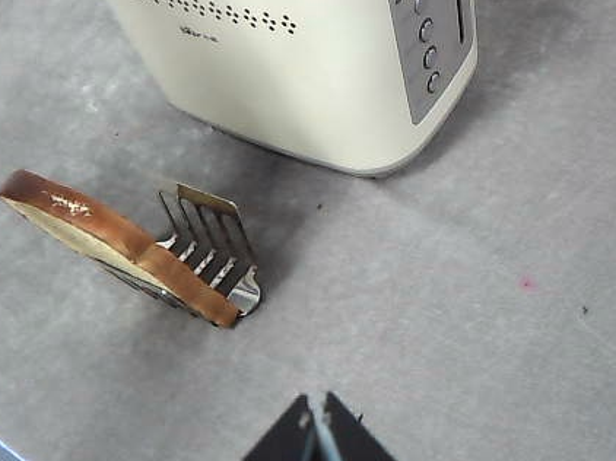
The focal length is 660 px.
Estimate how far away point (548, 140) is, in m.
0.456
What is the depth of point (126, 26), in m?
0.469
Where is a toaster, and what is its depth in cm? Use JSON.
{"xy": [326, 48], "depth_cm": 36.6}
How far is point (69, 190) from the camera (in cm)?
35.1
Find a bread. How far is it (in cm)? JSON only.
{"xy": [95, 231], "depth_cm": 34.2}
